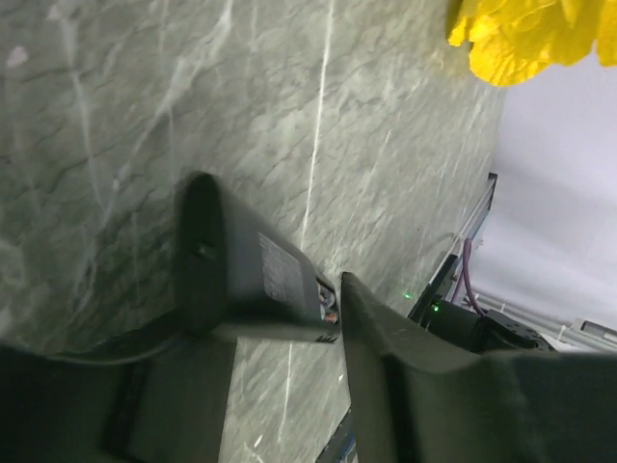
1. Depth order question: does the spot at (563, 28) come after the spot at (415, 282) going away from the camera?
no
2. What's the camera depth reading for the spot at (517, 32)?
about 30.3 centimeters
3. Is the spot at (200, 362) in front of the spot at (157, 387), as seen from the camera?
no
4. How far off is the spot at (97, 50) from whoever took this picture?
about 9.3 centimeters
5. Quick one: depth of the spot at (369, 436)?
about 8.4 centimeters
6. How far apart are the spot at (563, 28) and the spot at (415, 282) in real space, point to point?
about 26.4 centimeters
